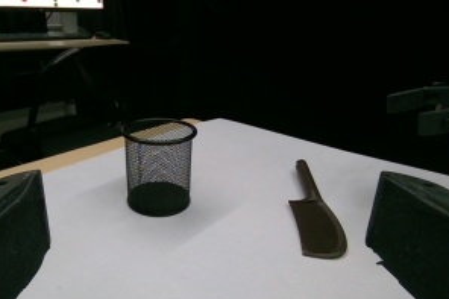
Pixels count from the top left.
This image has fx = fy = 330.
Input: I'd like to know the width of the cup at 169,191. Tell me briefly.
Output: The cup at 169,191 has a width of 75 mm.
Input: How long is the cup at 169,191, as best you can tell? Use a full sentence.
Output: The object referred to as the cup at 169,191 is roughly 126 mm long.
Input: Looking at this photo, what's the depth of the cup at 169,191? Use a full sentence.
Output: The photo places the cup at 169,191 at a depth of 392 mm.
